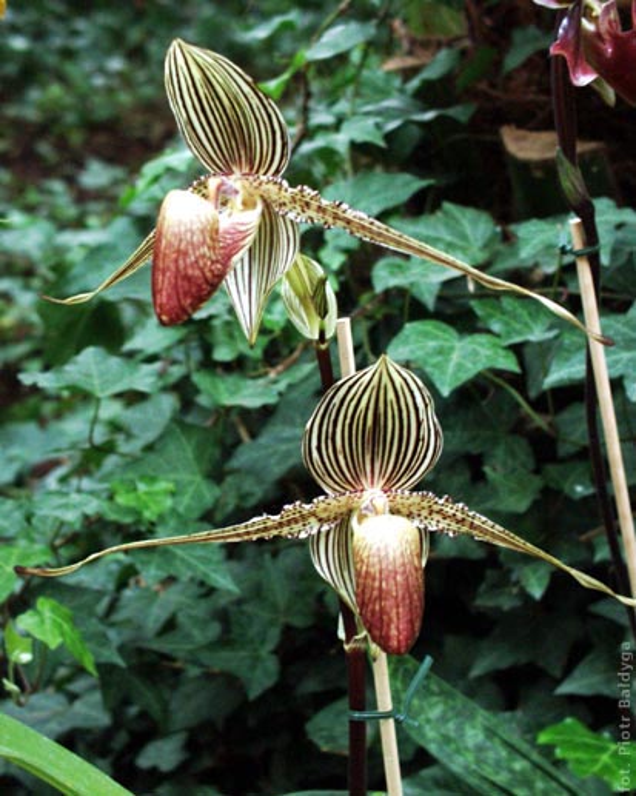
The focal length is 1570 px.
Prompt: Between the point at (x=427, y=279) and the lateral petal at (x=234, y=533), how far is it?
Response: 12.9 inches

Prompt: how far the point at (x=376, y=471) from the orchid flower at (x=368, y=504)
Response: 0.5 inches

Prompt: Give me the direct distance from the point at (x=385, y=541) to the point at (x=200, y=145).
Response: 7.2 inches

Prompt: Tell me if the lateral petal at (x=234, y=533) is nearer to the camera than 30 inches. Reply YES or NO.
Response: YES

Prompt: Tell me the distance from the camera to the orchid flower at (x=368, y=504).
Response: 25.1 inches

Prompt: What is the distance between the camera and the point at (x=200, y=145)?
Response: 25.6 inches

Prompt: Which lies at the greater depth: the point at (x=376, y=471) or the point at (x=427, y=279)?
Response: the point at (x=427, y=279)

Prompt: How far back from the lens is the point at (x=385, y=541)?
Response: 23.5 inches

